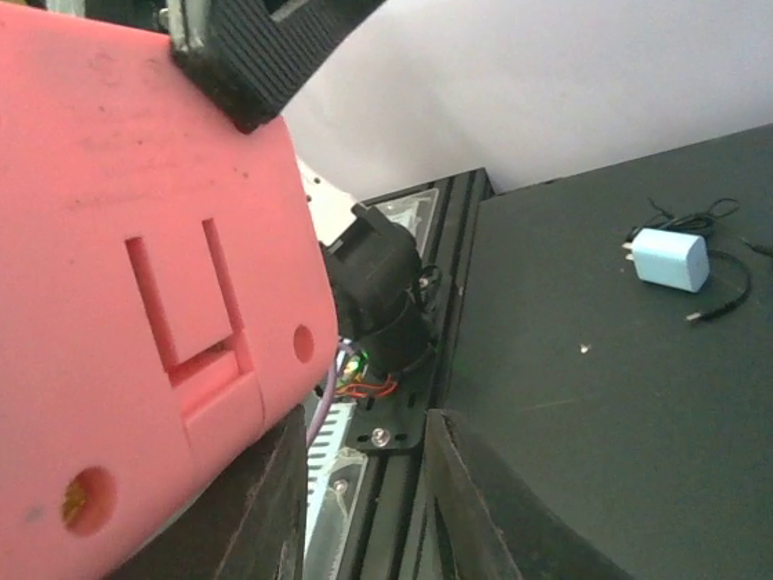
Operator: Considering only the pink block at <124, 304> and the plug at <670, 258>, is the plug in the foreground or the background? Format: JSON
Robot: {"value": "the background"}
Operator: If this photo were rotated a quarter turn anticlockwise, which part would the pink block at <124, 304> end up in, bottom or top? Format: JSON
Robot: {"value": "bottom"}
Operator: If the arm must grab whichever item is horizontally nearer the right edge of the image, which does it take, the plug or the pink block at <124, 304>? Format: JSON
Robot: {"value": "the plug"}
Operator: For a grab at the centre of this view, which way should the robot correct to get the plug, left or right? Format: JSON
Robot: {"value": "right"}
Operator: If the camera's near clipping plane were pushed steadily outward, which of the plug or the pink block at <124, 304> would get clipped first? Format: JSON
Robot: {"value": "the pink block"}
